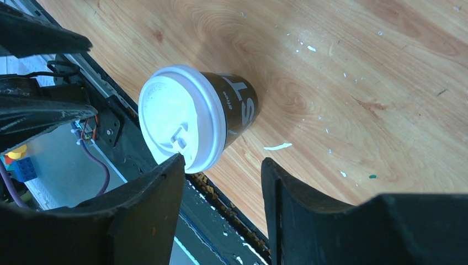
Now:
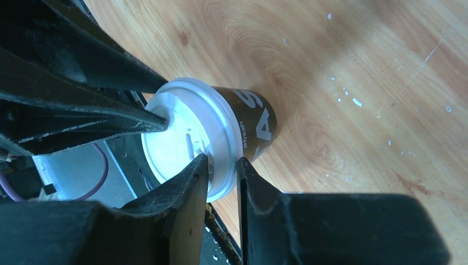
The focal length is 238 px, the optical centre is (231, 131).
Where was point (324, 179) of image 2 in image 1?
[301, 124]
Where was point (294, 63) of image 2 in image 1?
[255, 30]
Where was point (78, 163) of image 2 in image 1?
[80, 184]
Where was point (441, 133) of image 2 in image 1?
[380, 54]
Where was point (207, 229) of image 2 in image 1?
[213, 208]
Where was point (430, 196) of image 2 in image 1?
[386, 110]
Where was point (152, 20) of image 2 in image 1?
[127, 27]
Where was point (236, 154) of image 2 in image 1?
moved
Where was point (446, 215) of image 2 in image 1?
[401, 122]
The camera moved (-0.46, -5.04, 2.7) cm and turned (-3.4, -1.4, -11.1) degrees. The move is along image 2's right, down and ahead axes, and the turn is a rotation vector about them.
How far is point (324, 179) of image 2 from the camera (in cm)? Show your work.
In image 1: (301, 124)
Lens distortion: small
Without the rotation = (301, 124) rotated by (3.4, 1.4, 11.1) degrees = (309, 124)
Shift in y = 124 - 179 = -55 px
Pixels from centre = 124 - 131 = -7 px
Depth = (focal length * move down - pixels from centre * move ahead) / shift = (238 * (-5.04) - (-7) * 2.7) / (-55) = (-1199.52 - (-18.9)) / (-55) = -1180.62 / (-55) = 21.5 cm
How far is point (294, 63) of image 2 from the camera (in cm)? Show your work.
In image 1: (255, 30)
Lens distortion: small
Without the rotation = (255, 30) rotated by (3.4, 1.4, 11.1) degrees = (283, 20)
Shift in y = 20 - 63 = -43 px
Pixels from centre = 20 - 131 = -111 px
Depth = (focal length * move down - pixels from centre * move ahead) / shift = (238 * (-5.04) - (-111) * 2.7) / (-43) = (-1199.52 - (-299.7)) / (-43) = -899.82 / (-43) = 20.9 cm
